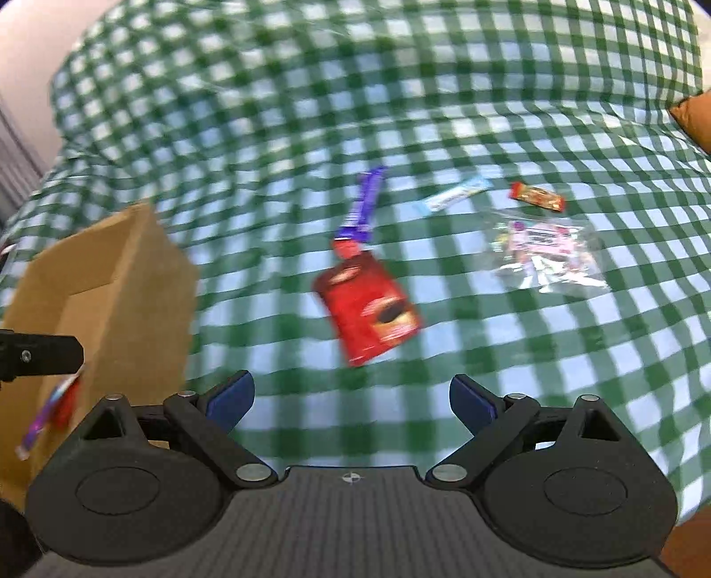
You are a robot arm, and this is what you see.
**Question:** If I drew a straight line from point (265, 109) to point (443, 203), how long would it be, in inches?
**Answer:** 13.6 in

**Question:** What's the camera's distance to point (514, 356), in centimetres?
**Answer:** 26.3 cm

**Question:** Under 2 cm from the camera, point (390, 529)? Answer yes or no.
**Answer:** No

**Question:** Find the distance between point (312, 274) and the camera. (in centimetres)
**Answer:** 36.0 cm

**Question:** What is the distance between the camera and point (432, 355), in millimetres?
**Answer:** 282 mm

